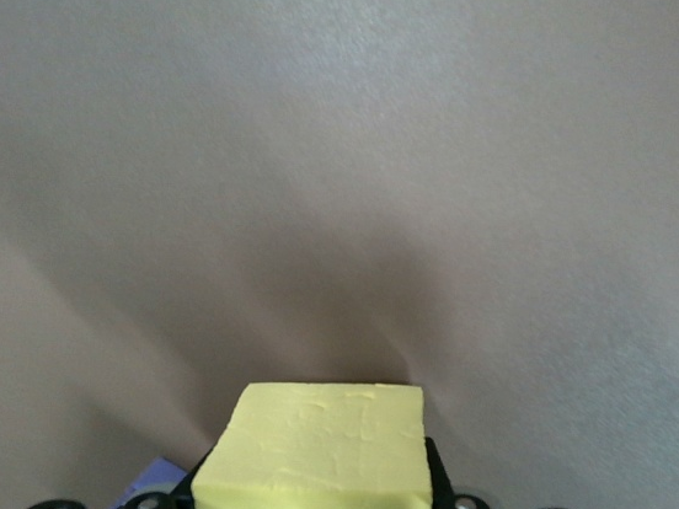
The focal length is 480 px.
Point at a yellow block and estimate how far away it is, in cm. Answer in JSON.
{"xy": [311, 488], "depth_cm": 11.7}
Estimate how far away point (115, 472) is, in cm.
20.9
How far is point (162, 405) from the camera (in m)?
0.20
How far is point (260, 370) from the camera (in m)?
0.18
